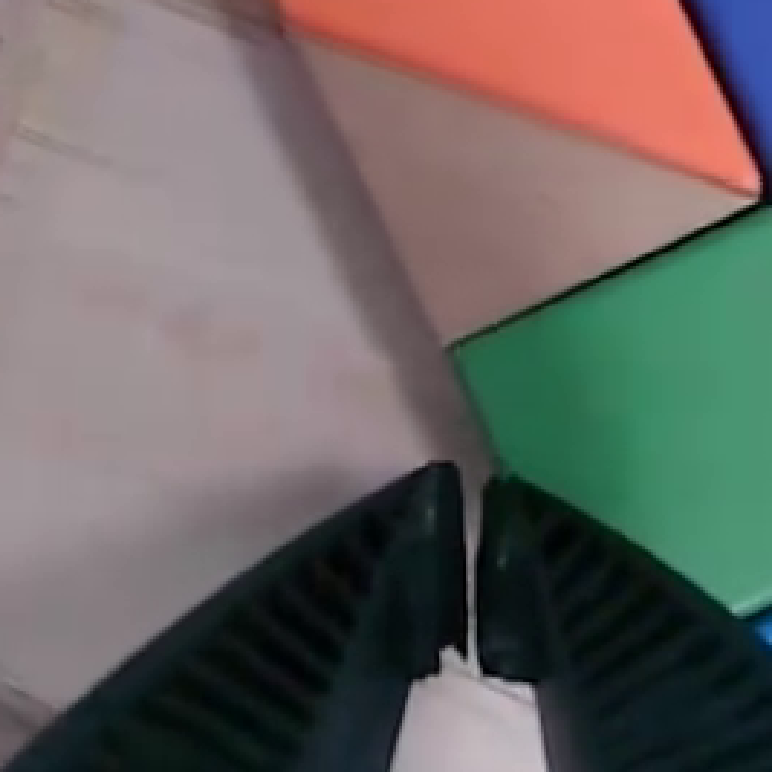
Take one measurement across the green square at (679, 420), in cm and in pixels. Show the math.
Real span ≈ 3.5 cm
Endpoints: (614, 271), (762, 607)
Apparent span = √((762 − 614)² + (607 − 271)²) = 367 px
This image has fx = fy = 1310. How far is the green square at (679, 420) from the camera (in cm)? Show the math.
Depth = focal length × real span / apparent span = 1310 × 3.5 / 367 = 12.5 cm
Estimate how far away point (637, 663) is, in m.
0.100
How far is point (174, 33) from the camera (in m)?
0.133
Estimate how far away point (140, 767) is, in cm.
9.0
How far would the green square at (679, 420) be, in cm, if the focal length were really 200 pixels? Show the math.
Depth = focal length × real span / apparent span = 200 × 3.5 / 367 = 1.9 cm
